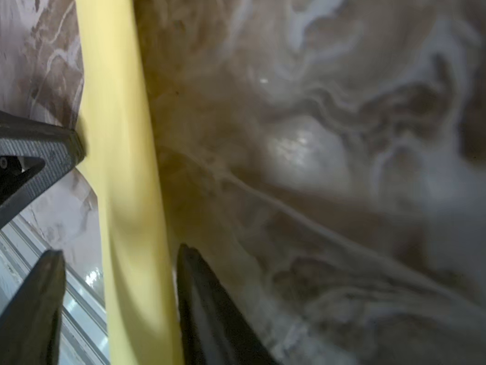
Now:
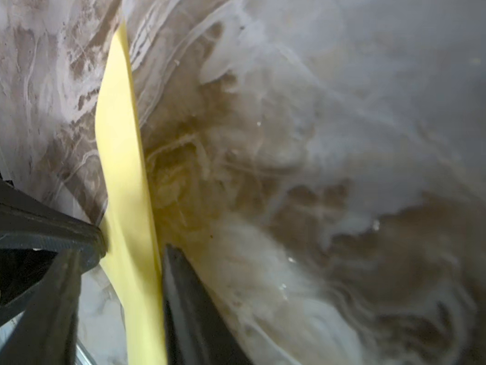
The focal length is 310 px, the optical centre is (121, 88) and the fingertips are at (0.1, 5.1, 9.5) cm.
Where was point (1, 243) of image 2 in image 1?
out of view
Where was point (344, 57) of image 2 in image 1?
out of view
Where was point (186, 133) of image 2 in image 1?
out of view
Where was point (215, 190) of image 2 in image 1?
[176, 35]
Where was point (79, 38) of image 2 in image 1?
out of view
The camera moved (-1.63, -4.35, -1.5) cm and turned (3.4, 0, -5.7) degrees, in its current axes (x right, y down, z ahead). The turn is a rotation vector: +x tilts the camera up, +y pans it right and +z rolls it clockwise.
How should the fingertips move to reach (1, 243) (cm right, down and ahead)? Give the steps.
In image 1: out of view, so can't triangulate
Depth by eye ≈ 16.1 cm
Right of the camera ≈ -6.2 cm
Down from the camera ≈ 7.5 cm
Offset = (right, down, depth) - fingertips = (-6.2, 7.5, 16.1) - (0.1, 5.1, 9.5) = (-6.3, 2.4, 6.6) cm
Between the fingers? no
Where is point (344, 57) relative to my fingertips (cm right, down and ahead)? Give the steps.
In image 1: out of view, so can't triangulate
Depth by eye ≈ 8.1 cm
Right of the camera = (x - centre x) * depth / focal length = (344 - 121) * 8.1 / 310 = 5.8 cm
Down from the camera = (y - centre y) * depth / focal length = (57 - 88) * 8.1 / 310 = -0.8 cm
Offset = (right, down, depth) - fingertips = (5.8, -0.8, 8.1) - (0.1, 5.1, 9.5) = (5.7, -5.9, -1.4) cm
Between the fingers? no
